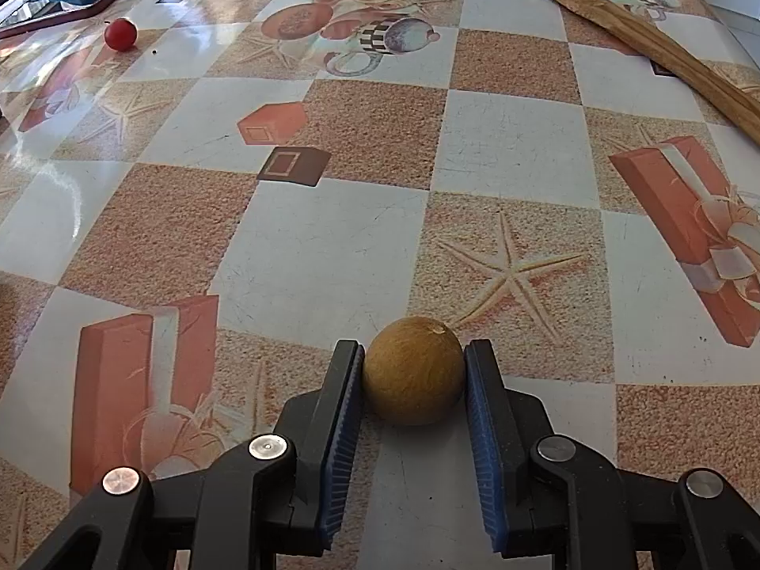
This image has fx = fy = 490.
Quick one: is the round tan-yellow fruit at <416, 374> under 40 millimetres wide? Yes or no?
Yes.
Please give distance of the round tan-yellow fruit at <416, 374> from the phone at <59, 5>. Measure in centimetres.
approx 47.2 centimetres
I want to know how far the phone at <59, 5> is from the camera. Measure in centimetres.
The camera is 33.3 centimetres from the phone at <59, 5>.
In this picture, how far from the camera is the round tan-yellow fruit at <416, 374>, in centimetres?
10.3 centimetres or so.
